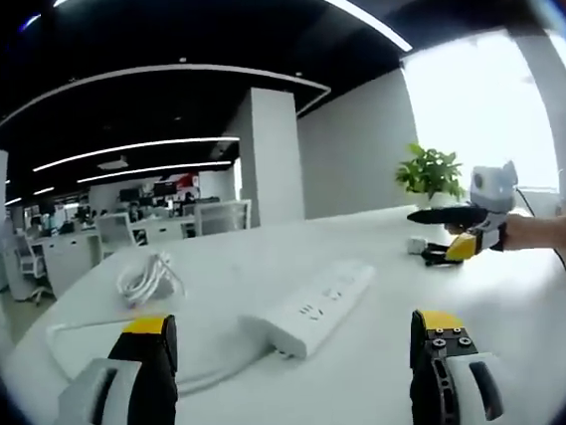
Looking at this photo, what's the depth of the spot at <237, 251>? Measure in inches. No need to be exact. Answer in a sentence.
The z-distance from the camera to the spot at <237, 251> is 24 inches.
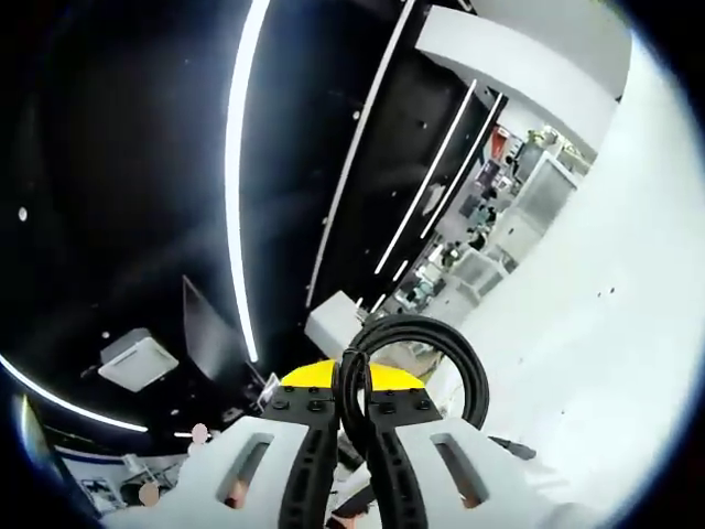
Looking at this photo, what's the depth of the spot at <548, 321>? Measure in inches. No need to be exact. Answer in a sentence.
The z-distance from the camera to the spot at <548, 321> is 13 inches.
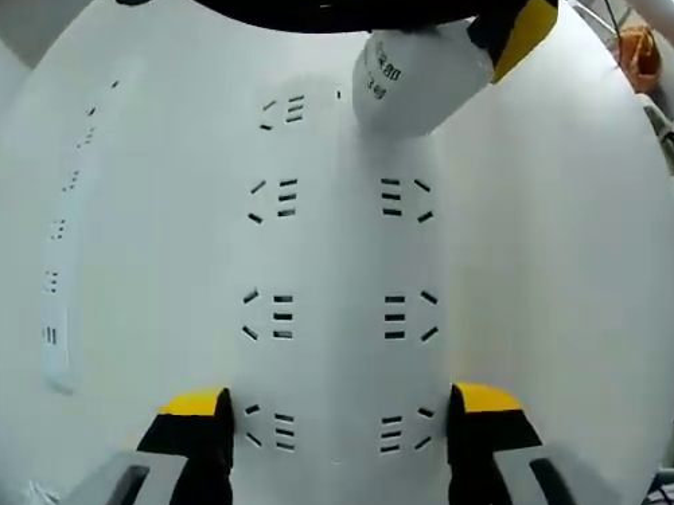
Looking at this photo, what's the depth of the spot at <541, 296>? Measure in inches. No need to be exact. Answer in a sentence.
The z-distance from the camera to the spot at <541, 296> is 5 inches.
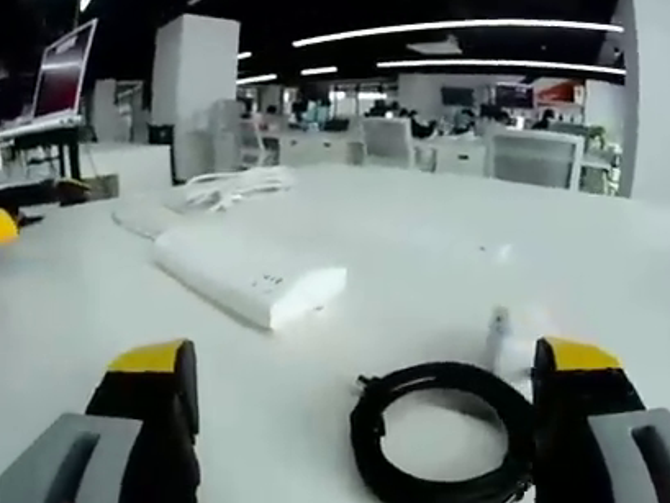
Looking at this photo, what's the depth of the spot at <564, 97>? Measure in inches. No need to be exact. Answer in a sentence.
The z-distance from the camera to the spot at <564, 97> is 159 inches.
